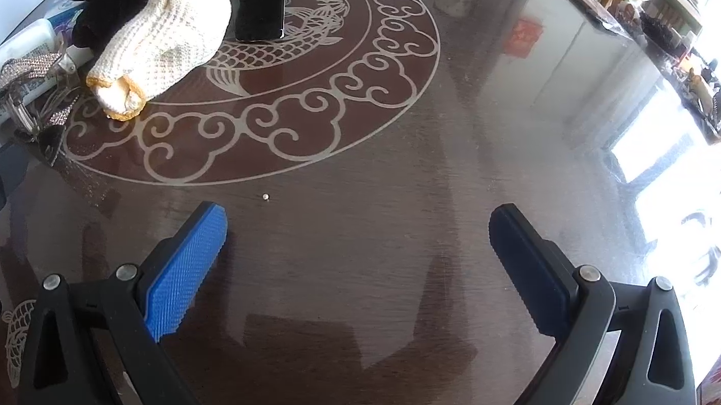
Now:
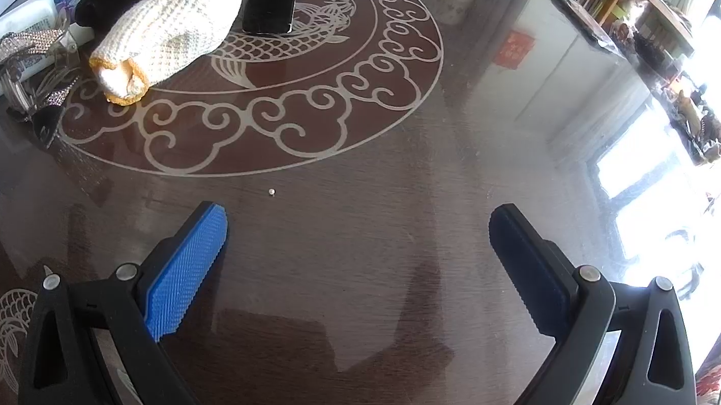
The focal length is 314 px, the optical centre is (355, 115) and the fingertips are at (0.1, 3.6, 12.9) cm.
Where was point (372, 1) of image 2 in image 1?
[367, 0]
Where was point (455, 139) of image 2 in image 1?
[454, 134]
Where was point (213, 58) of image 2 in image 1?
[208, 68]
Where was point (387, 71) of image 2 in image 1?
[381, 69]
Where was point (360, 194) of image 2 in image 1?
[354, 197]
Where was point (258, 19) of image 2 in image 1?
[250, 27]
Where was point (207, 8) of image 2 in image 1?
[195, 21]
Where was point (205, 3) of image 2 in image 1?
[193, 16]
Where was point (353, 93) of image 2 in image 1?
[347, 93]
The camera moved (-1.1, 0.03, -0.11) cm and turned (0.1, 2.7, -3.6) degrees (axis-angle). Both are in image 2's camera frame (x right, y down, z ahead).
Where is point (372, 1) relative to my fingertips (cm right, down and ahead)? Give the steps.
In image 1: (367, 0)
Lens distortion: small
Corrected for the turn = (367, 0) rotated by (-0.1, -2.7, 3.6) degrees = (359, 1)
Parallax in x = 359 - 372 = -13 px
Pixels from centre = 359 - 355 = 4 px
Depth = (focal length · move right - pixels from centre · move ahead) / parallax = (314 · (-1.1) - 4 · (-0.11)) / (-13) = (-345.4 - (-0.44)) / (-13) = -344.96 / (-13) = 26.5 cm
Right of the camera ≈ 1.5 cm
Down from the camera ≈ -10.1 cm
Offset = (right, down, depth) - fingertips = (1.5, -10.1, 26.5) - (0.1, 3.6, 12.9) = (1.4, -13.7, 13.6) cm
Between the fingers? no
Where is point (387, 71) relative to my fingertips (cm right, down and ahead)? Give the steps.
In image 1: (381, 69)
Lens distortion: small
Corrected for the turn = (381, 69) rotated by (-0.1, -2.7, 3.6) degrees = (369, 71)
Parallax in x = 369 - 387 = -18 px
Pixels from centre = 369 - 355 = 14 px
Depth = (focal length · move right - pixels from centre · move ahead) / parallax = (314 · (-1.1) - 14 · (-0.11)) / (-18) = (-345.4 - (-1.54)) / (-18) = -343.86 / (-18) = 19.1 cm
Right of the camera = (x - centre x) · depth / focal length = (387 - 355) · 19.1 / 314 = 1.9 cm
Down from the camera = (y - centre y) · depth / focal length = (71 - 115) · 19.1 / 314 = -2.7 cm
Offset = (right, down, depth) - fingertips = (1.9, -2.7, 19.1) - (0.1, 3.6, 12.9) = (1.8, -6.3, 6.2) cm
Between the fingers? no
